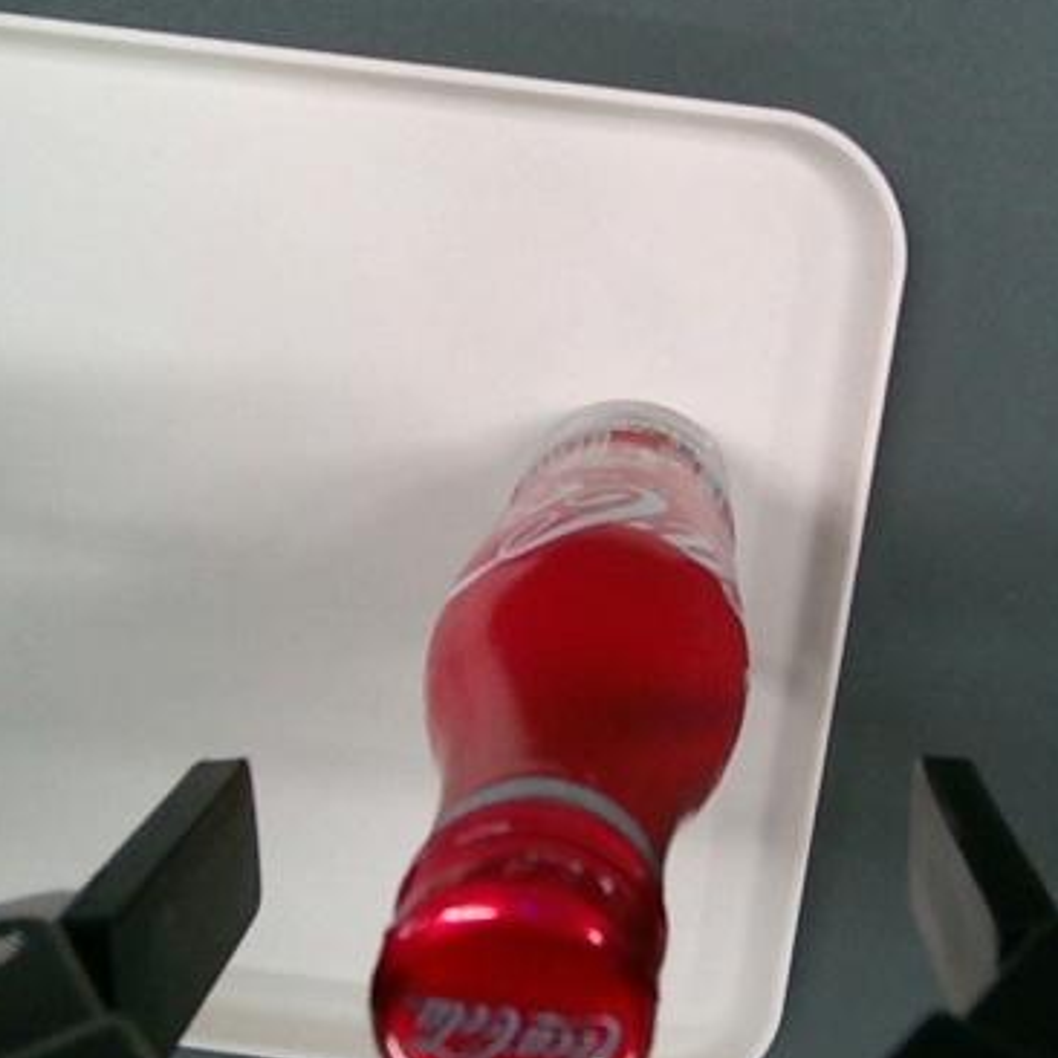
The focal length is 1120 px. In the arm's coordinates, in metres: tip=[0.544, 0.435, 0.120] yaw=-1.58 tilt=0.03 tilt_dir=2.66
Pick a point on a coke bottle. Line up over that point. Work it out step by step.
Coke bottle: at (591, 683)
Going straight down, the gripper lands at: (573, 779)
Offset right in the picture ≈ 0.003 m
Offset up in the picture ≈ 0.016 m
Picture right, in the arm's axes = (cos(yaw), sin(yaw)) = (cos(-1.58), sin(-1.58)) = (-0.009, -1.000)
Picture up, in the arm's axes = (-sin(yaw), cos(yaw)) = (1.000, -0.009)
Move = offset right · picture right + offset up · picture up = 0.003 · (-0.009, -1.000) + 0.016 · (1.000, -0.009) = (0.016, -0.003) m
Target = tip + move = (0.544, 0.435) + (0.016, -0.003) = (0.560, 0.432) m
Length of the move = √(0.016² + (-0.003)²) = 0.016 m
Lined up to begin with (within 0.02 m)? 0.016 < 0.02, so yes
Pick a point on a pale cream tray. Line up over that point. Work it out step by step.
Pale cream tray: at (140, 284)
Going straight down, the gripper lands at: (573, 779)
Offset right in the picture ≈ -0.120 m
Offset up in the picture ≈ 0.065 m
Picture right, in the arm's axes = (cos(yaw), sin(yaw)) = (cos(-1.58), sin(-1.58)) = (-0.009, -1.000)
Picture up, in the arm's axes = (-sin(yaw), cos(yaw)) = (1.000, -0.009)
Move = offset right · picture right + offset up · picture up = -0.120 · (-0.009, -1.000) + 0.065 · (1.000, -0.009) = (0.066, 0.119) m
Target = tip + move = (0.544, 0.435) + (0.066, 0.119) = (0.610, 0.554) m
Length of the move = √(0.066² + 0.119²) = 0.136 m
Lined up to begin with (within 0.02 m)? 0.136 ≥ 0.02, so no
